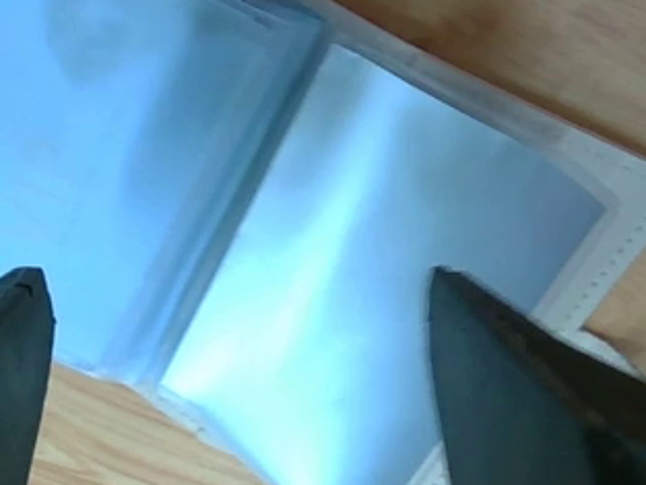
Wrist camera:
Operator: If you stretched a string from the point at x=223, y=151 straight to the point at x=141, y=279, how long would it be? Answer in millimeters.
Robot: 36 mm
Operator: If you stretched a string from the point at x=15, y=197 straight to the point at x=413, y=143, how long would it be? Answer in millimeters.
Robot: 80 mm
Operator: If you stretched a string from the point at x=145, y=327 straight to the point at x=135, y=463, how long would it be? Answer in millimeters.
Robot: 52 mm
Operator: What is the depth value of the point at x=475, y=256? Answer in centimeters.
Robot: 17.4 cm
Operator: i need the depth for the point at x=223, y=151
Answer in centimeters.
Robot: 16.7 cm
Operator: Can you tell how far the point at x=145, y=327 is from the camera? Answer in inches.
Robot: 7.6 in
